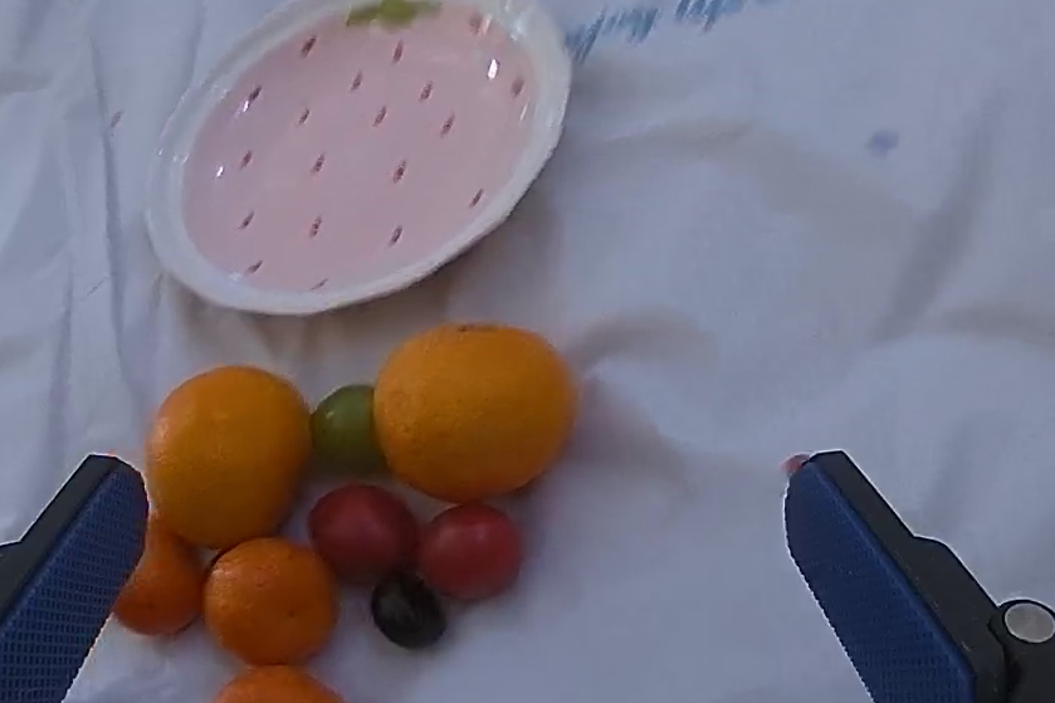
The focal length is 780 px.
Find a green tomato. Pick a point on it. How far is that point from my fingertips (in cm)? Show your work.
Where the fingertips would meet: at (474, 454), depth ≈ 12.9 cm
Green tomato: at (341, 428), depth ≈ 25.7 cm
Forward = object depth − fingertip depth = 25.7 − 12.9 = 12.8 cm
Right of the fingertips ≈ -4.4 cm
Down from the fingertips ≈ 2.8 cm
Total distance = √(forward² + right² + down²) = √(12.8² + (-4.4)² + 2.8²) = 13.8 cm
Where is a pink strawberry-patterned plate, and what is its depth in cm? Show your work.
Position in the image: (382, 122)
Edge pixels: (170, 271), (543, 10)
Size in the image = √((543 − 170)² + (271 − 10)²) = 455 px
Real size ≈ 20.2 cm
Depth = focal length × real size / size in the image = 780 × 20.2 / 455 = 34.6 cm
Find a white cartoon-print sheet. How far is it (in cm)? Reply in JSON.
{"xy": [1039, 105], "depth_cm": 24.0}
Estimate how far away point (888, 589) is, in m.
0.074
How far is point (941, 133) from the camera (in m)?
0.252
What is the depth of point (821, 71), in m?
0.288
